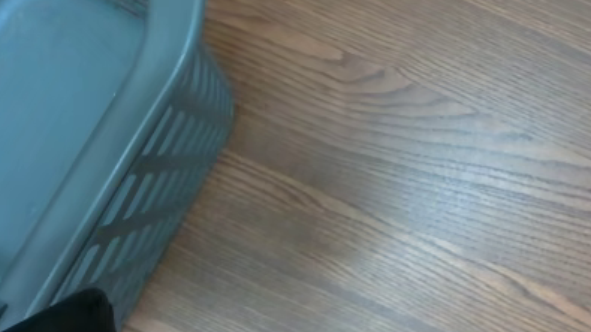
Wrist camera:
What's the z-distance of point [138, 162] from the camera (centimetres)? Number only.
22.9

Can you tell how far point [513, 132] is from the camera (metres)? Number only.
0.416

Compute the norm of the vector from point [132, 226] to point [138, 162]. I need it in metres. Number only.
0.055

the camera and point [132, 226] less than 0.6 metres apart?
yes

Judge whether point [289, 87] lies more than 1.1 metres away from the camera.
no

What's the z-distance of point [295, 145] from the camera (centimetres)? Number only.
44.0

